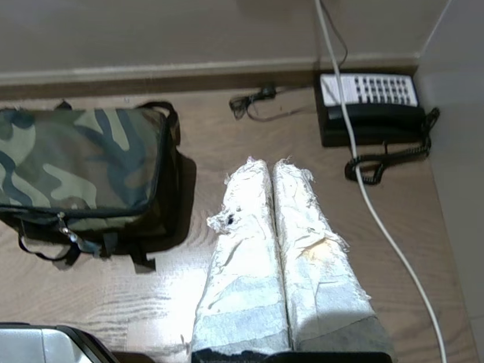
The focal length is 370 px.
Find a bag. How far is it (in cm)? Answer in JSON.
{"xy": [72, 175], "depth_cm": 60.4}
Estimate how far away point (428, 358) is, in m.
0.632
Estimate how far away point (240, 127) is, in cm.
82.8
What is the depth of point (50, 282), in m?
0.712
